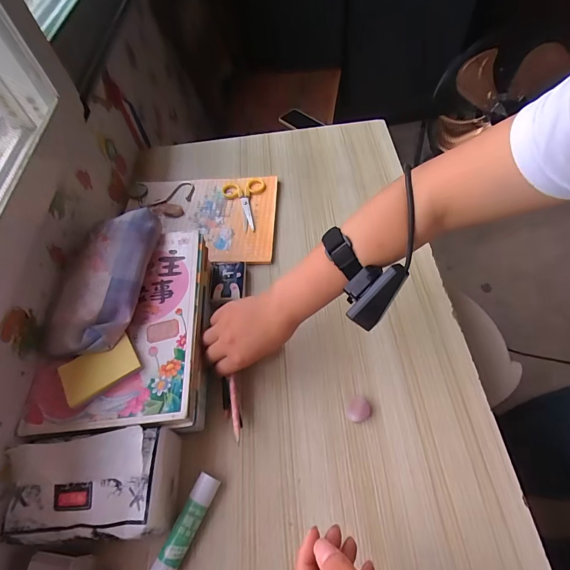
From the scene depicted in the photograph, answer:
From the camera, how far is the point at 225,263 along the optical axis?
0.538m

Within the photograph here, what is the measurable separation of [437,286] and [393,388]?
0.160 m

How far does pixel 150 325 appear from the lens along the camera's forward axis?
0.420 meters

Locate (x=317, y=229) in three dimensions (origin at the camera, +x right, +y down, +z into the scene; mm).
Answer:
(53, -91, 578)

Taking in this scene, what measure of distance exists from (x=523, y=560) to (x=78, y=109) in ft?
2.512

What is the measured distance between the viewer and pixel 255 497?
37.6 cm

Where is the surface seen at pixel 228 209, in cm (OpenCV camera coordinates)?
(-9.6, -12.8, 60.0)

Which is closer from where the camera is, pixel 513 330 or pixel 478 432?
pixel 478 432

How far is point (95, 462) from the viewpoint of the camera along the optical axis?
34.2 cm

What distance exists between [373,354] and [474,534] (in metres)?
0.203

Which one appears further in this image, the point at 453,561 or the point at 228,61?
the point at 228,61

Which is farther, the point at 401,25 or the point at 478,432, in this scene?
the point at 401,25

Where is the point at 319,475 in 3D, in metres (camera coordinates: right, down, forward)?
(0.037, 0.206, 0.385)

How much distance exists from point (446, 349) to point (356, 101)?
1248 mm

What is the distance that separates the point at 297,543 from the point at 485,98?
142.9cm

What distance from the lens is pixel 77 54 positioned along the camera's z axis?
2.975 ft

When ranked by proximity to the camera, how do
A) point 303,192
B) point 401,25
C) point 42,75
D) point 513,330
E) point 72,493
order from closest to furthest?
point 72,493 < point 42,75 < point 303,192 < point 401,25 < point 513,330

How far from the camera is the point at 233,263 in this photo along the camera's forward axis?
53.4 cm

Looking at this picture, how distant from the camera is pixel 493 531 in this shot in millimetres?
350

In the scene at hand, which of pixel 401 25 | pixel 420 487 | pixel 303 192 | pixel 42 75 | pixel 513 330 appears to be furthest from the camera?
pixel 513 330

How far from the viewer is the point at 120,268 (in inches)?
16.88

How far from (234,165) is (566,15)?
1.447m

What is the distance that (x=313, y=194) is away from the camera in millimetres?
632
